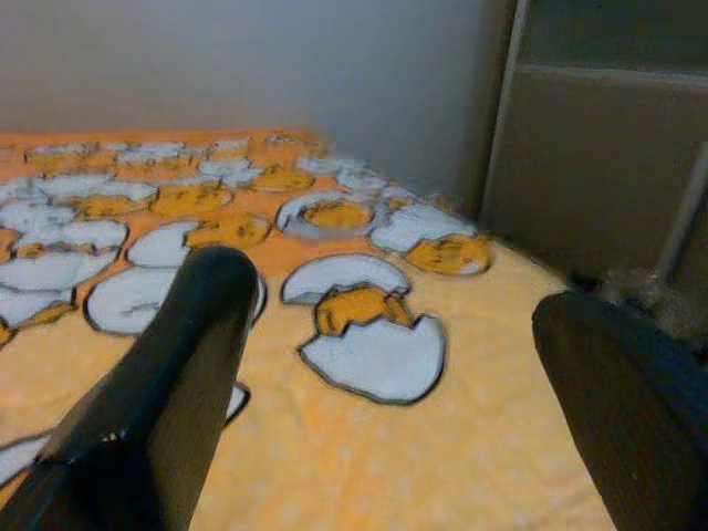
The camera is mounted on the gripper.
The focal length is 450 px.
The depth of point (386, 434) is 13in.
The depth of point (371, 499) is 11in.
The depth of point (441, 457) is 12in.
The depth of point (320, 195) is 32in.
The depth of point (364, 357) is 16in.
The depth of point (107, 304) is 19in.
